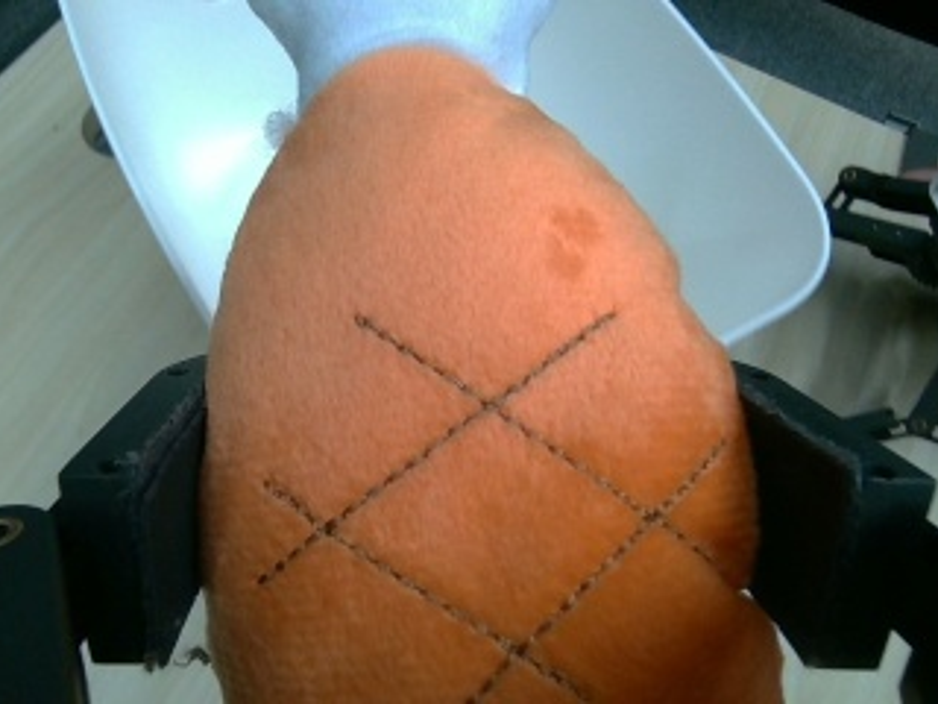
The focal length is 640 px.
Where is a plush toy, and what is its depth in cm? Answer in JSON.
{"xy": [476, 532], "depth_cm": 6.7}
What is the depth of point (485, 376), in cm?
6.8
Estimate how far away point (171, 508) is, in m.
0.071
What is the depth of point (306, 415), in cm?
7.0
